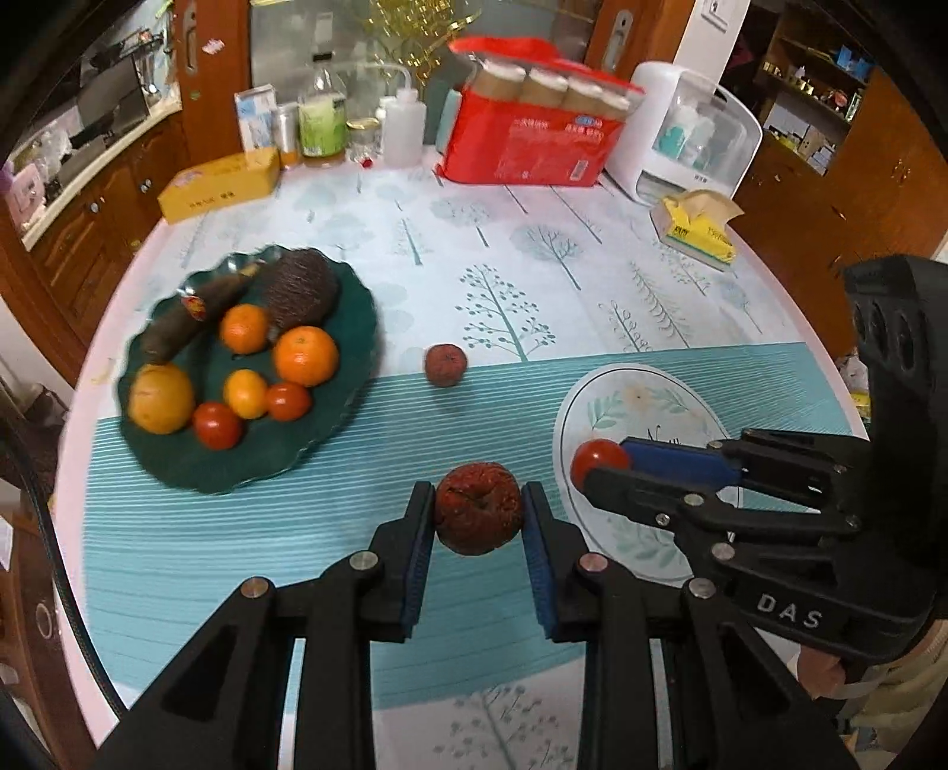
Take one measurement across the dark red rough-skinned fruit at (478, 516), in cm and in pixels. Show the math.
Physical size: about 2.9 cm
Edge pixels: (471, 464), (483, 554)
Size in pixels = sqrt((483 - 471)^2 + (554 - 464)^2) = 91 px
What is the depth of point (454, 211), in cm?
41.1
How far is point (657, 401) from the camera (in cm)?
30.4
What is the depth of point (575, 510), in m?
0.240
